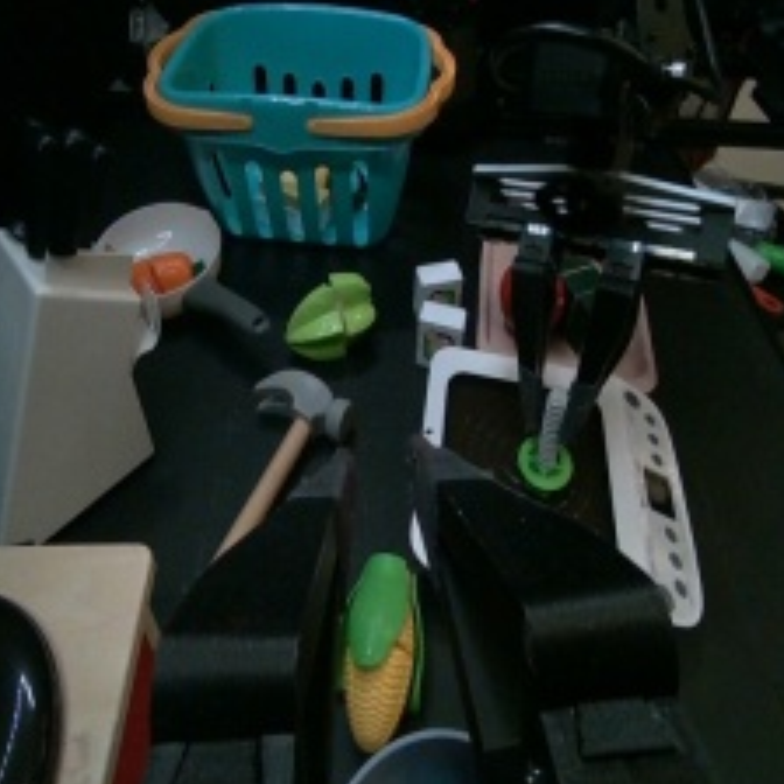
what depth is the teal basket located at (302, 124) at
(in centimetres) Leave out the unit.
45.6

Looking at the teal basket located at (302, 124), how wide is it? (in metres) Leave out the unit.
0.221

